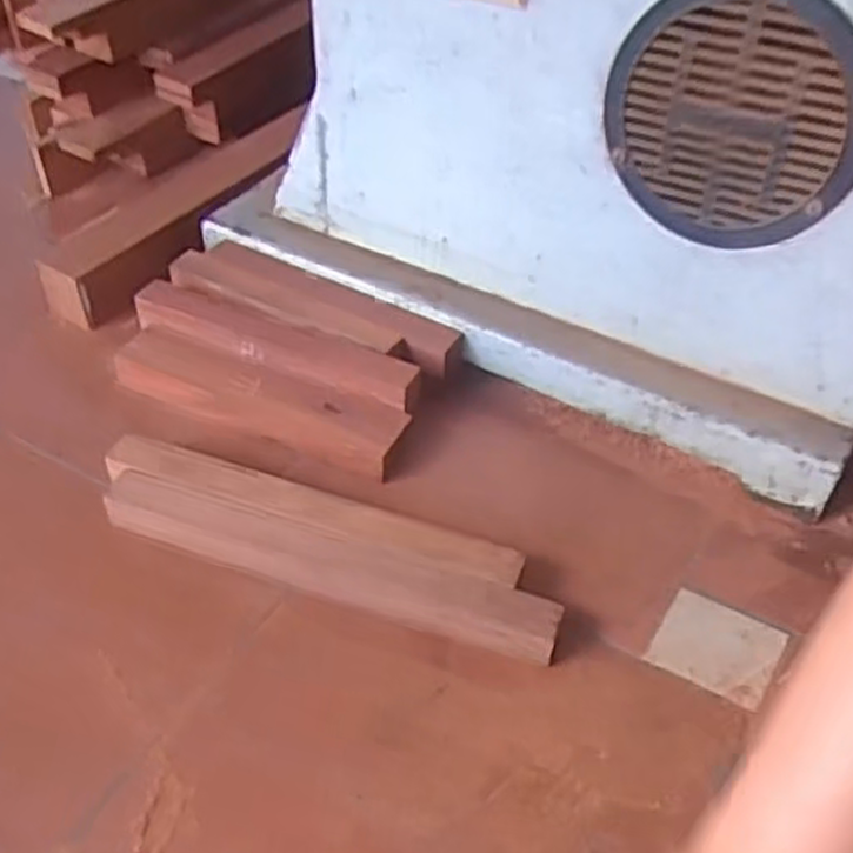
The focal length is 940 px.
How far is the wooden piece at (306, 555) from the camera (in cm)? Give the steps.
Edge pixels: (103, 498), (557, 636)
Actual size ~ 33.2 cm
Apparent size = sqrt((557 - 103)**2 + (636 - 498)**2) = 475 px
Distance from the camera = focal length * actual size / apparent size = 940 * 33.2 / 475 = 65.7 cm
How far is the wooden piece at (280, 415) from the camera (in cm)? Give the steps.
Edge pixels: (115, 355), (395, 449)
Actual size ~ 24.1 cm
Apparent size = sqrt((395 - 115)**2 + (449 - 355)**2) = 295 px
Distance from the camera = focal length * actual size / apparent size = 940 * 24.1 / 295 = 76.8 cm
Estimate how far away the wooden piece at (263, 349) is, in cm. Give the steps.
Edge pixels: (136, 297), (418, 392)
Actual size ~ 24.7 cm
Apparent size = sqrt((418 - 136)**2 + (392 - 297)**2) = 298 px
Distance from the camera = focal length * actual size / apparent size = 940 * 24.7 / 298 = 77.9 cm
